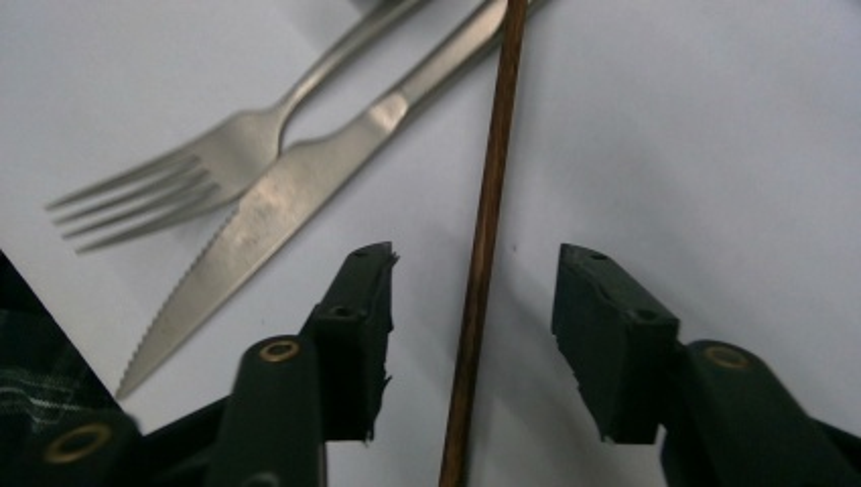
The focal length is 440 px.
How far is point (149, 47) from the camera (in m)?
0.14
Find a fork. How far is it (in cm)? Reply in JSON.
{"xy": [197, 177], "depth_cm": 13.8}
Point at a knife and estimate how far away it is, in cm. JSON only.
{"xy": [317, 165], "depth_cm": 13.2}
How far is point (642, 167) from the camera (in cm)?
12.2
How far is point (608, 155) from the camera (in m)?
0.12
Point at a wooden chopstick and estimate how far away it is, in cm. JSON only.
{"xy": [464, 380], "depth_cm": 12.1}
